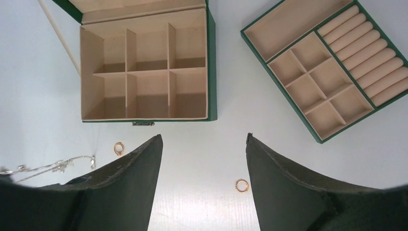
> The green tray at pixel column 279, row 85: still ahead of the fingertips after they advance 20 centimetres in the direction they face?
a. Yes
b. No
b.
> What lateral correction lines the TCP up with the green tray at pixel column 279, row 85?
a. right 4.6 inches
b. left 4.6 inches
a.
